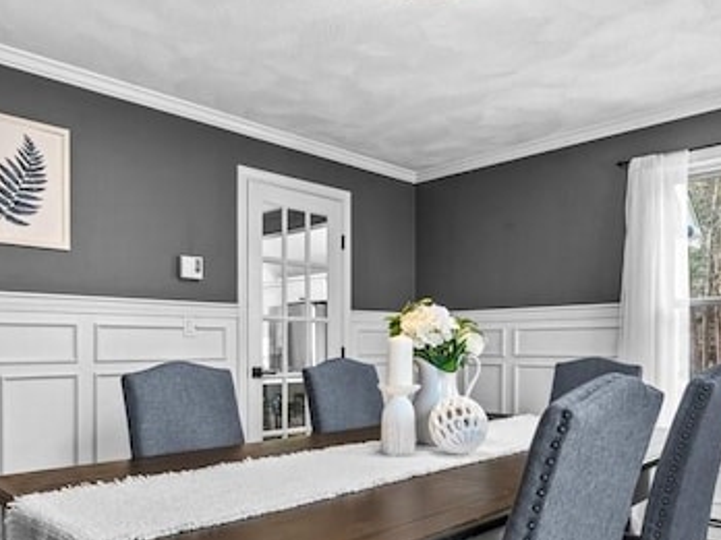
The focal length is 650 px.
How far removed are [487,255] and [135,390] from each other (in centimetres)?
307

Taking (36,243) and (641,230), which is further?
(641,230)

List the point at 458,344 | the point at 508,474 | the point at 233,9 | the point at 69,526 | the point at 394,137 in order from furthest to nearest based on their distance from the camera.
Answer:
the point at 394,137
the point at 233,9
the point at 458,344
the point at 508,474
the point at 69,526

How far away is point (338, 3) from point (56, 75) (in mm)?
1462

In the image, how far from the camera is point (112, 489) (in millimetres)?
1468

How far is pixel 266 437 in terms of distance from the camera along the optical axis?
3.87 m

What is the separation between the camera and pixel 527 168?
4.51m

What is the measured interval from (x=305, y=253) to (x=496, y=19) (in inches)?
78.3

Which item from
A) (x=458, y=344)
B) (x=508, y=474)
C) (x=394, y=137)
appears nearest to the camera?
(x=508, y=474)

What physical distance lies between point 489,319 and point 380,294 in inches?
32.4

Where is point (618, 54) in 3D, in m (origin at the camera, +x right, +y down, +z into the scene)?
(1.17, -0.95, 3.14)

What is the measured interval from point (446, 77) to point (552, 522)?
271 cm

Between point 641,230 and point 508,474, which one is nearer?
point 508,474

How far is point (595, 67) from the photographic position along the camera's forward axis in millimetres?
3276

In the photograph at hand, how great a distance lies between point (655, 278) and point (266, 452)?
2613mm

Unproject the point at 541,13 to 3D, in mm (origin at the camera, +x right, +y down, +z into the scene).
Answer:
(711, -992, 2743)

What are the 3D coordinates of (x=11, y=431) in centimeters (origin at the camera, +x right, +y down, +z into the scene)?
(-157, 73, 282)

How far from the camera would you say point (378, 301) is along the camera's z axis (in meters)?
4.82

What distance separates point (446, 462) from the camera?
1.86m

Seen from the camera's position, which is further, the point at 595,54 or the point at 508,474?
the point at 595,54

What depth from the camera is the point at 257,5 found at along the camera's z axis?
266 centimetres

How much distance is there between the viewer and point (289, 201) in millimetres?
4245

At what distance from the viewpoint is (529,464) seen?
1022mm
